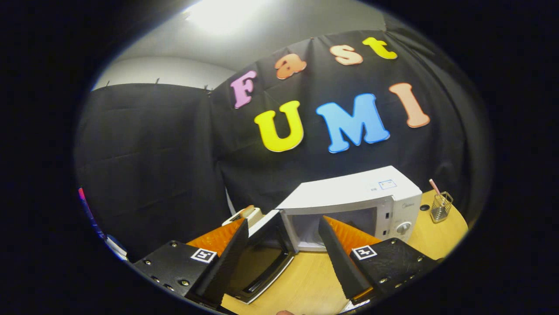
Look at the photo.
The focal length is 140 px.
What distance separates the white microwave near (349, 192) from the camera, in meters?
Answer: 0.369
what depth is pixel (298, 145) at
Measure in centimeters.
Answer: 82.1
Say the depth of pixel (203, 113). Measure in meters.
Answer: 1.052
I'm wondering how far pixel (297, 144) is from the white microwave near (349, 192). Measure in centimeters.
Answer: 51.5
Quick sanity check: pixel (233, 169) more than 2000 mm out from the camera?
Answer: No.
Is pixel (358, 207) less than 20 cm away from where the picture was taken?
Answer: No.
